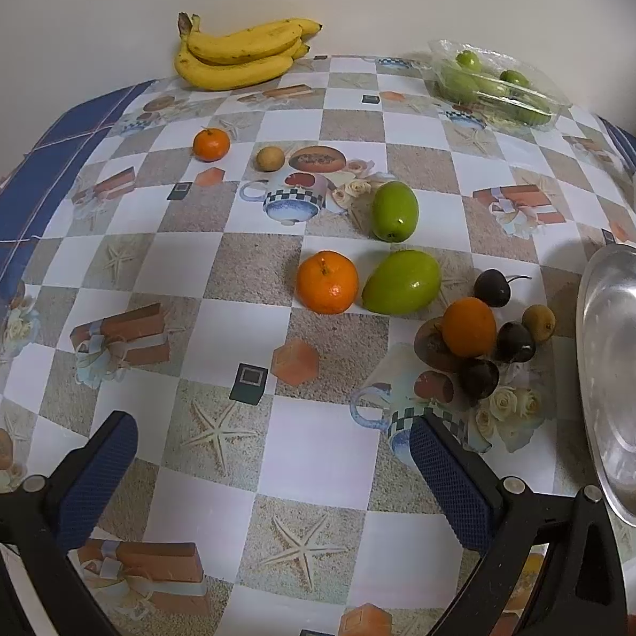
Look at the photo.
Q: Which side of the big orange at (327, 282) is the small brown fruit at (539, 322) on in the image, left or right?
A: right
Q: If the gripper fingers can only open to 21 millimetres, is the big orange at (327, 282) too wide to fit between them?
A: yes
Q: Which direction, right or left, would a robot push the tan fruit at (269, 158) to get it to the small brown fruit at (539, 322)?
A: right
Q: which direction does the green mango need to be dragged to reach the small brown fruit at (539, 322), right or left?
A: right
